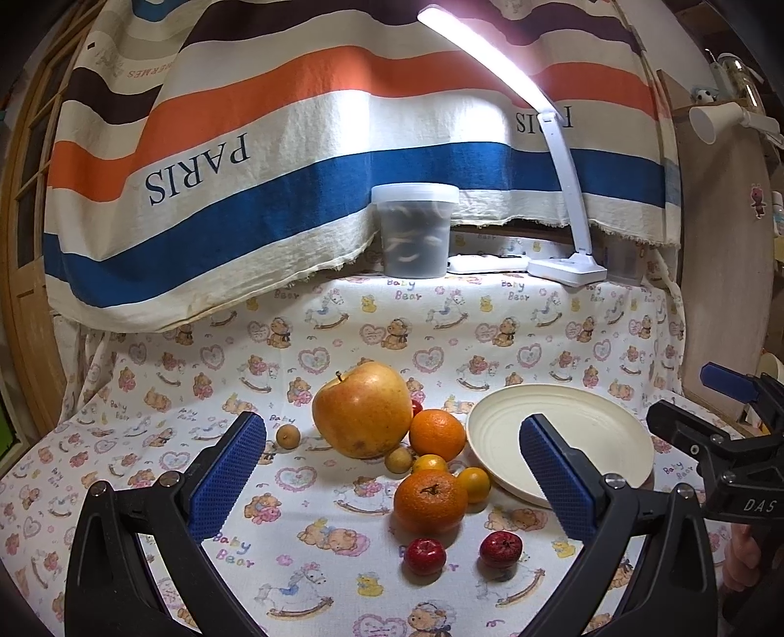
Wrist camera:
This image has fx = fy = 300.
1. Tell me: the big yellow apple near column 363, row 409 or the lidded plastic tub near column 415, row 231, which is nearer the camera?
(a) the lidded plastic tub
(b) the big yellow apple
b
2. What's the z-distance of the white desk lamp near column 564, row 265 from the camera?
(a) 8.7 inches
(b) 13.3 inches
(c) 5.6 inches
b
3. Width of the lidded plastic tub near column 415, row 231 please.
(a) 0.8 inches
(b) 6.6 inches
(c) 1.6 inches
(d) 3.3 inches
d
